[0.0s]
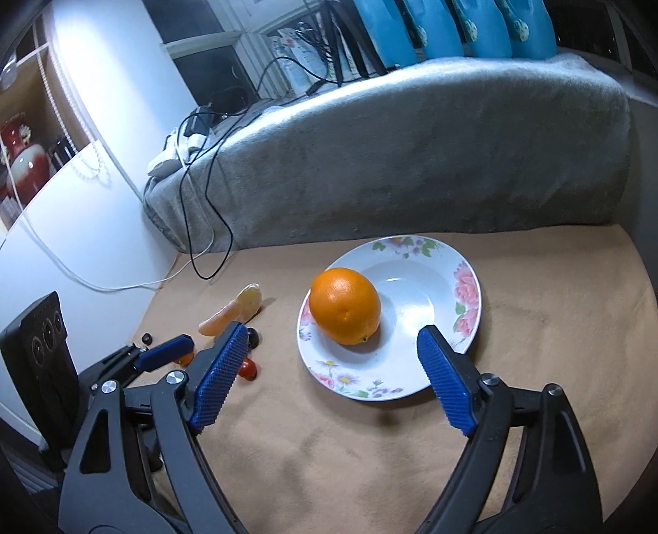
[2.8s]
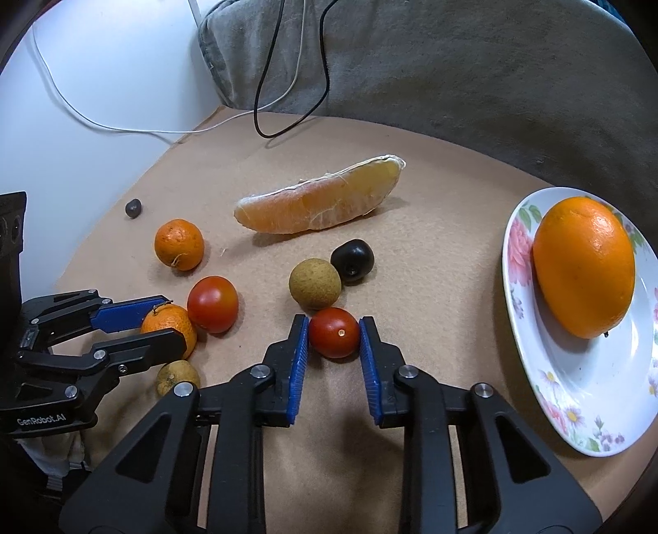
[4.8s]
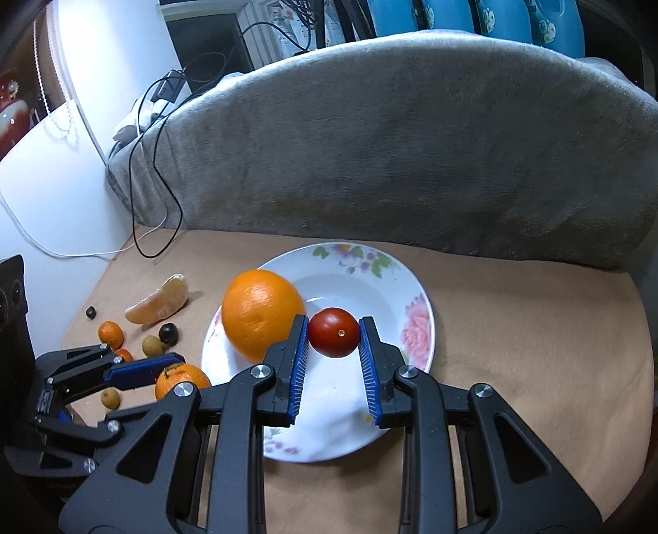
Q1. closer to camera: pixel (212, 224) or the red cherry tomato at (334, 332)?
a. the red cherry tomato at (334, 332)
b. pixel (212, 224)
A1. a

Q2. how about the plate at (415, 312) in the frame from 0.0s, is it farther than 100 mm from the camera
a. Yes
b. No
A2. a

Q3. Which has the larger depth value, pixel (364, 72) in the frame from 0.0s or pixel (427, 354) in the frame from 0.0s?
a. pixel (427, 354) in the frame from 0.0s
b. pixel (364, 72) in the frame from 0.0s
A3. b

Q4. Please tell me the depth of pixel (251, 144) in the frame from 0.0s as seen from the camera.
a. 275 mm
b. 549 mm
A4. a

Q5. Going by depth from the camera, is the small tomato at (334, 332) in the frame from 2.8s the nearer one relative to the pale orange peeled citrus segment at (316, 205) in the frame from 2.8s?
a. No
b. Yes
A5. b

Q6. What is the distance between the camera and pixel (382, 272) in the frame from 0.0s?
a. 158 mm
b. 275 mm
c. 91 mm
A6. b

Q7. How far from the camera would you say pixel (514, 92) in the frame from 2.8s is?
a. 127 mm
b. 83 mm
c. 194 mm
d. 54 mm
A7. a

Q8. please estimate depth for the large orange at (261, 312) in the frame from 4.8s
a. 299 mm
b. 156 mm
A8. b

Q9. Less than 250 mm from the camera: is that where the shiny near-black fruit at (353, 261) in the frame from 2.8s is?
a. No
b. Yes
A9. b

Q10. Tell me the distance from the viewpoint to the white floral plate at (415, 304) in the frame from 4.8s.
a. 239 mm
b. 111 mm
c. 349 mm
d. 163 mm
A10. d

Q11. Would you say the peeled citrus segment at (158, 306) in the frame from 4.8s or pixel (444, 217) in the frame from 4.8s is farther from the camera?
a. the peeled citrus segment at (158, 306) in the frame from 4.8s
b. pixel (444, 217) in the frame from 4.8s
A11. a

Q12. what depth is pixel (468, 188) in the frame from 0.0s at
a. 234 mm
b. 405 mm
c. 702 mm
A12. a

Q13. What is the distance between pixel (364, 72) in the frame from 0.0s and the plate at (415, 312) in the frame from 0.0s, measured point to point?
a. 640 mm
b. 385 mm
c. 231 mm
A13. b

